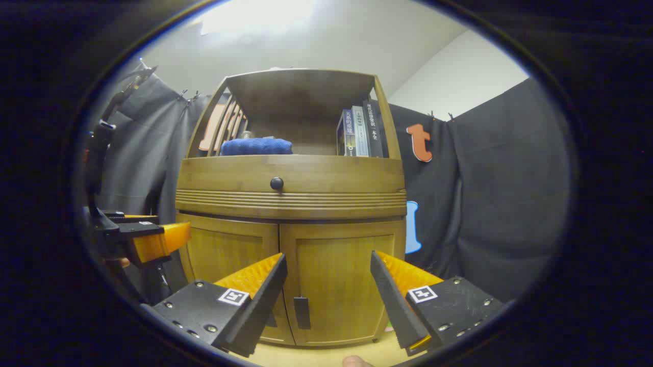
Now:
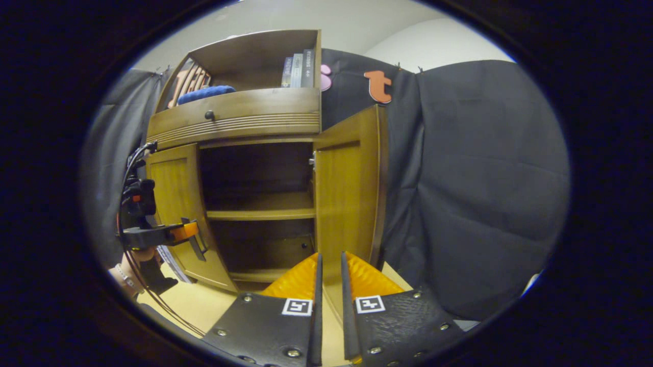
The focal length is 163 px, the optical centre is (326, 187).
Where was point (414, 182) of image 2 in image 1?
[455, 238]
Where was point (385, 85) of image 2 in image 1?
[426, 141]
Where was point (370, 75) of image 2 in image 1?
[412, 130]
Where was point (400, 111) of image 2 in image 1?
[441, 167]
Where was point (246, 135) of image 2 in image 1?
[327, 218]
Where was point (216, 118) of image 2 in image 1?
[284, 189]
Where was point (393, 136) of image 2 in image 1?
[437, 195]
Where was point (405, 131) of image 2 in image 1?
[447, 188]
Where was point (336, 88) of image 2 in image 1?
hidden
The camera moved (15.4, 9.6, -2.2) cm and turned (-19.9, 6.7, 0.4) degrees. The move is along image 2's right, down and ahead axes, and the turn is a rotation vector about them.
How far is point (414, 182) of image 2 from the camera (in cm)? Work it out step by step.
In image 1: (455, 238)
Lens distortion: too large to triangulate
Depth by eye ≈ 92.6 cm
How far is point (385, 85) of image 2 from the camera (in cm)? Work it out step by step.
In image 1: (426, 141)
Lens distortion: too large to triangulate
Depth by eye ≈ 78.7 cm
